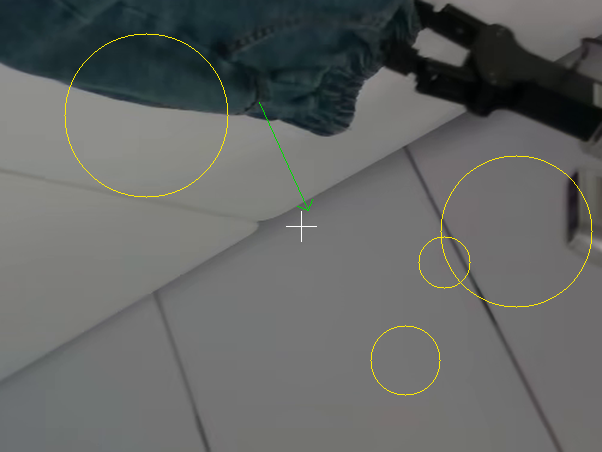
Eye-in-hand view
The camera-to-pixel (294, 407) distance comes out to eighty-three centimetres.
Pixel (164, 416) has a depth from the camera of ninety centimetres.
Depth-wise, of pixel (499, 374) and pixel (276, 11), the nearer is pixel (276, 11).
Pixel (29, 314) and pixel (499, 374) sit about fifty-two centimetres from each other.
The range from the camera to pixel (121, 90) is forty-four centimetres.
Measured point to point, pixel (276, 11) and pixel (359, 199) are forty-one centimetres apart.
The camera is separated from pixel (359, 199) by eighty-four centimetres.
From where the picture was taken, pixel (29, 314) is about eighty-three centimetres away.
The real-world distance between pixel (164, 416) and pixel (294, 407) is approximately eighteen centimetres.
